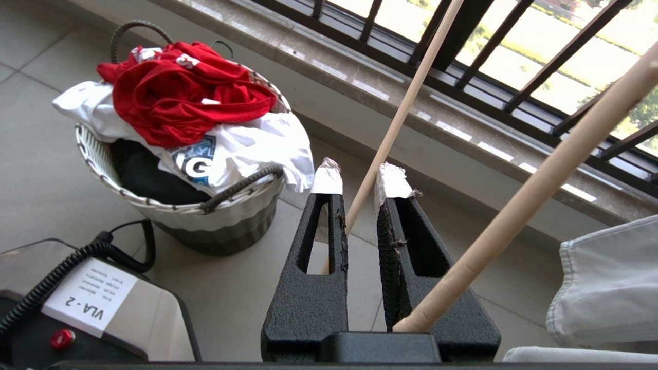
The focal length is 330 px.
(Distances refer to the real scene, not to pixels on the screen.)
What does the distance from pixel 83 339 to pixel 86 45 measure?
3.002 feet

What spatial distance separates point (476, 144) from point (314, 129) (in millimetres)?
453

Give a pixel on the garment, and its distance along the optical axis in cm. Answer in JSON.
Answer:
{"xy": [180, 97], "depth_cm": 55.4}

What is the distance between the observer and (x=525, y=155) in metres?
0.812

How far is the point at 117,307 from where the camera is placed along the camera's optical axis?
1.748 feet

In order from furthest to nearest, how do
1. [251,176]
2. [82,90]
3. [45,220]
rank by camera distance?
[45,220]
[82,90]
[251,176]

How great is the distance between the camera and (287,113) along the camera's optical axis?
0.626 meters

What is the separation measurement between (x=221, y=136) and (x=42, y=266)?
354mm

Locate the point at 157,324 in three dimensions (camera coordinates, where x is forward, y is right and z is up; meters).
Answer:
(0.535, -0.279, -0.221)

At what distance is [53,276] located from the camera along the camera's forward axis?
1.683 feet

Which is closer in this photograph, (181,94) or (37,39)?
(181,94)

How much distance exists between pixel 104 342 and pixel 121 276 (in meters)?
0.100

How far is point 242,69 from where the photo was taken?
2.015ft

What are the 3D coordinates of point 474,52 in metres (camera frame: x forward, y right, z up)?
(0.770, 0.331, 0.310)

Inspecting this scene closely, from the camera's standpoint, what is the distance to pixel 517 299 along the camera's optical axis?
3.068 ft

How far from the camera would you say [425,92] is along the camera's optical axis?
827mm

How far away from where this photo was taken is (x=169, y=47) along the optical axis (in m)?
0.571

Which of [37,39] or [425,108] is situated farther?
[37,39]
